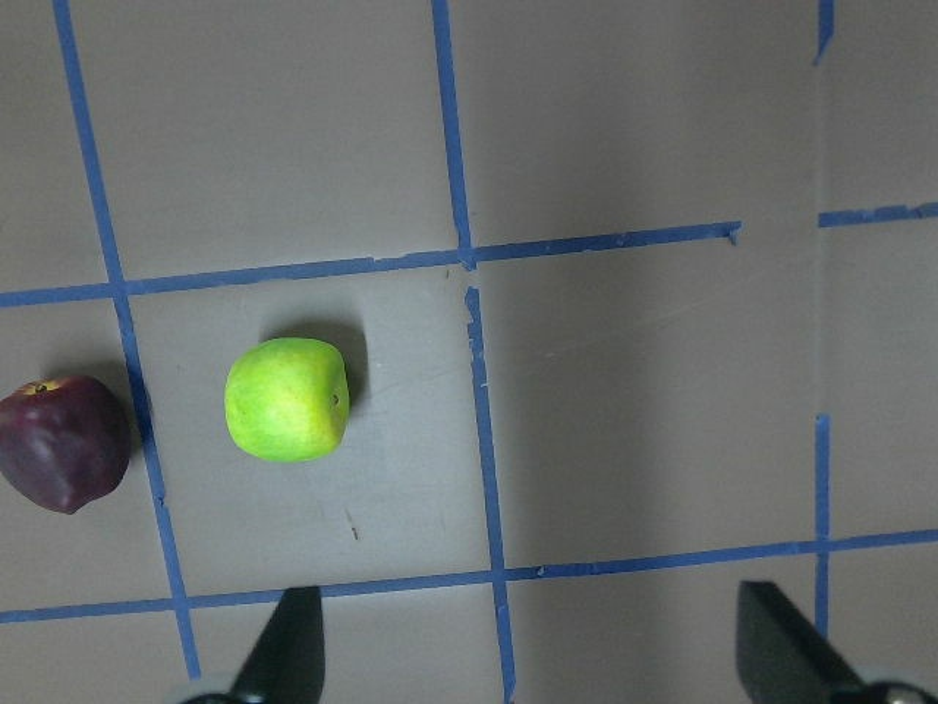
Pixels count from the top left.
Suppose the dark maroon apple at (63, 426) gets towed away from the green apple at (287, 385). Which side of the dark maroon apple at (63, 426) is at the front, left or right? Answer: left
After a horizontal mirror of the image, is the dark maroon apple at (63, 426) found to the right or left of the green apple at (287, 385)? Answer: right
